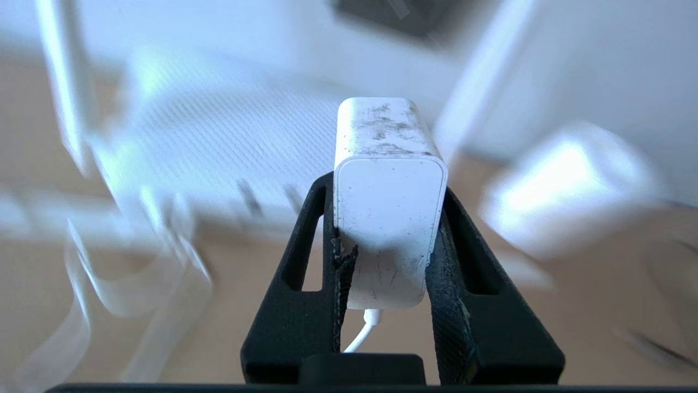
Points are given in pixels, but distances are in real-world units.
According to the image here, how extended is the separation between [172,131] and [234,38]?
8.2 cm

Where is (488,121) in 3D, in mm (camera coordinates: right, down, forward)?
(130, -73, 328)

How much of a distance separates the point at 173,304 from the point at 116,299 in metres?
0.029

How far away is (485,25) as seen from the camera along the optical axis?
0.823 ft

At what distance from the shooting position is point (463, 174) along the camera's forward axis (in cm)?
31.6

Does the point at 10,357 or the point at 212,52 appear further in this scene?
the point at 212,52

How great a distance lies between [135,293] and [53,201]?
0.074 meters

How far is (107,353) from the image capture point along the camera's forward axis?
17.4 cm

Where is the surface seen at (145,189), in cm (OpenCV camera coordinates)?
(-11.6, -0.6, 20.0)

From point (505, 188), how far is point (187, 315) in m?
0.270

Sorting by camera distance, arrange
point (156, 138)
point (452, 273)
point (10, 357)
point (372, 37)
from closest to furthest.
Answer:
point (452, 273)
point (10, 357)
point (156, 138)
point (372, 37)

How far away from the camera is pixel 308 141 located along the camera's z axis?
9.36 inches

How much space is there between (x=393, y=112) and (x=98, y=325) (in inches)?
7.21

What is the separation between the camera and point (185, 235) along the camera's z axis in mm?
211

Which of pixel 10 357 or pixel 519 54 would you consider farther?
pixel 519 54

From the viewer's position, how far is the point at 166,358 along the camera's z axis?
180 millimetres

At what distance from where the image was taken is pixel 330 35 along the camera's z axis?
0.249 m

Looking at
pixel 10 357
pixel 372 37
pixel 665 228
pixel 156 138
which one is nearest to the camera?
pixel 10 357

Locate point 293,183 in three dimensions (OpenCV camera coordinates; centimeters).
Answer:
(-3.5, -1.0, 21.8)

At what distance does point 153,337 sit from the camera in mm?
183

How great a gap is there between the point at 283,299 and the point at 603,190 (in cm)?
27.4

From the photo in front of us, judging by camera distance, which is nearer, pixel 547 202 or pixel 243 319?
pixel 243 319

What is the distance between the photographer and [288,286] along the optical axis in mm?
81
